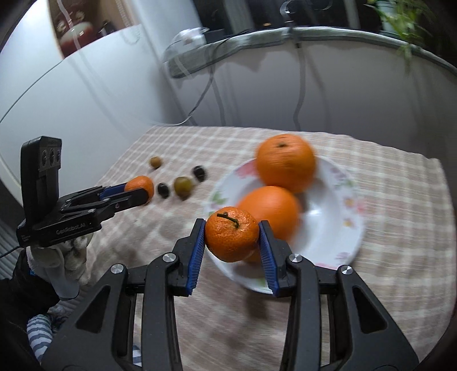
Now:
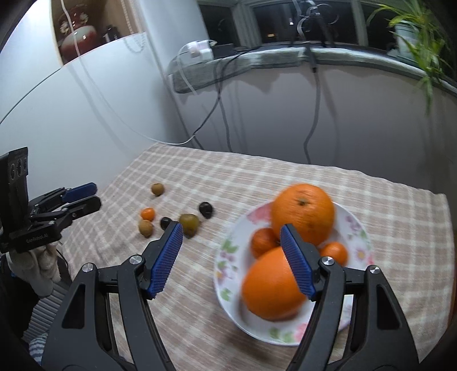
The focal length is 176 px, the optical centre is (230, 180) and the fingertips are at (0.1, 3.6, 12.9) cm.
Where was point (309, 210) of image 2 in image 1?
[287, 151]
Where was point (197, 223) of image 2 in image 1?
[191, 186]
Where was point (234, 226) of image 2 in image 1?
[223, 182]
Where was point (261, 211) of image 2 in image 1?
[249, 167]
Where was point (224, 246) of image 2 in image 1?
[214, 198]
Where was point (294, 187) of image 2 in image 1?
[274, 136]
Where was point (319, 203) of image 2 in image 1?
[297, 146]
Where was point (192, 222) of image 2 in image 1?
[186, 184]
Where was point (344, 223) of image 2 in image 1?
[329, 175]
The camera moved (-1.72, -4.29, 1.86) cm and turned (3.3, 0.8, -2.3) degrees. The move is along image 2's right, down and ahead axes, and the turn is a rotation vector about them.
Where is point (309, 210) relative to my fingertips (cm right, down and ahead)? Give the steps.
Same point in image 1: (287, 151)
Lens distortion: too large to triangulate
Depth by eye ≈ 15.1 cm
Right of the camera ≈ 7.4 cm
Down from the camera ≈ 2.8 cm
From the fingertips = (right, down, depth) - fingertips = (7.4, 2.8, 15.1) - (0.1, 3.6, 12.9) = (7.3, -0.8, 2.2) cm
Between the fingers? no
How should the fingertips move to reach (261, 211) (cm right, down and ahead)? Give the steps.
Same point in image 1: (249, 167)
Lens distortion: small
With the camera's turn undone = (249, 167) rotated by (-3.3, -0.8, 2.3) degrees = (247, 178)
Parallax in y = 178 - 211 = -33 px
Pixels from centre = 178 - 180 = -2 px
Depth = (focal length × move down - pixels from centre × move ahead) / parallax = (176 × (-4.29) - (-2) × 1.86) / (-33) = (-755.04 - (-3.72)) / (-33) = -751.32 / (-33) = 22.8 cm
Right of the camera ≈ 4.2 cm
Down from the camera ≈ 4.2 cm
From the fingertips = (right, down, depth) - fingertips = (4.2, 4.2, 22.8) - (0.1, 3.6, 12.9) = (4.1, 0.6, 9.9) cm
Between the fingers? no
